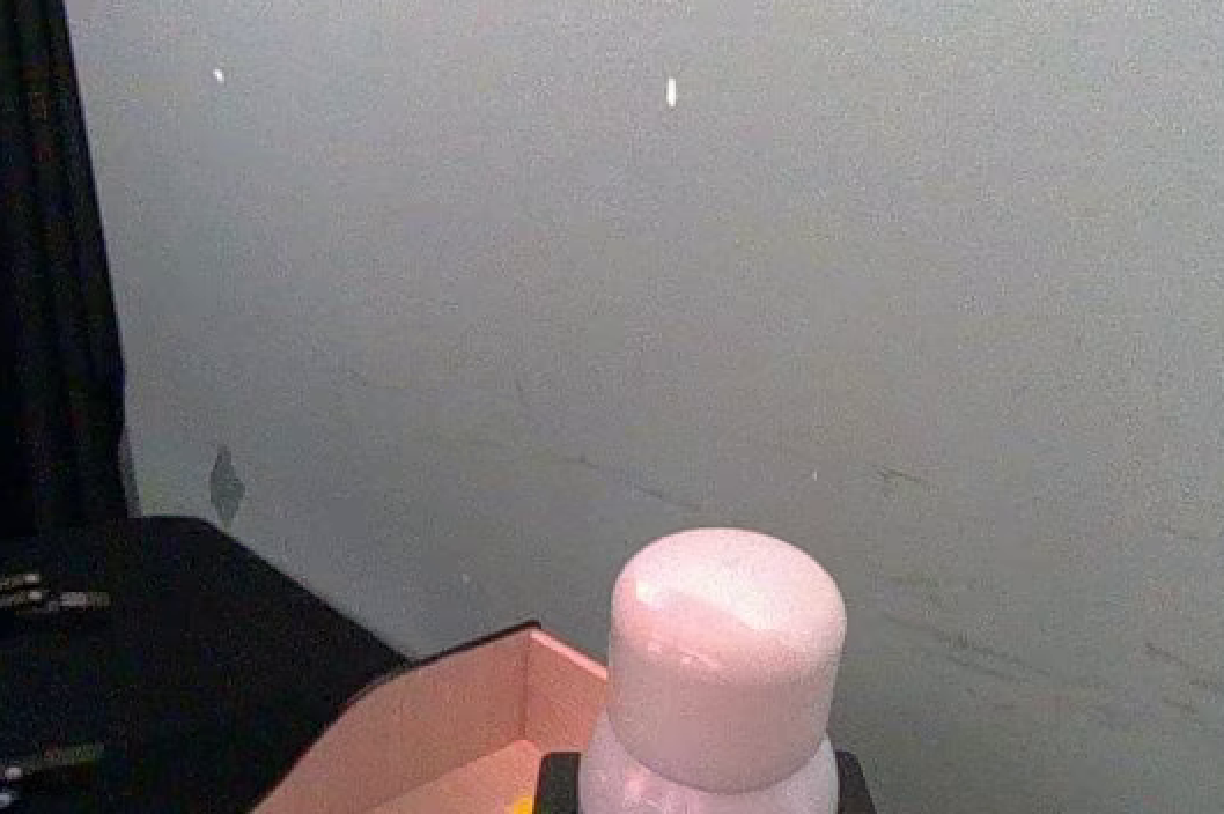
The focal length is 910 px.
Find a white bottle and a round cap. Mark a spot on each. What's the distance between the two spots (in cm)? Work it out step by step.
White bottle: pixel (711, 764), depth ≈ 12.4 cm
Round cap: pixel (725, 616), depth ≈ 12.1 cm
Gap in the image plane ≈ 2.1 cm
Depth gap = 12.4 - 12.1 = 0.3 cm
Straight-line distance = √(gap in the image plane² + depth gap²) = √(2.1² + 0.3²) = 2.1 cm
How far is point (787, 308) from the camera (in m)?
0.386
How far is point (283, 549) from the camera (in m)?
0.769
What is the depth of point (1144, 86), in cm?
28.0
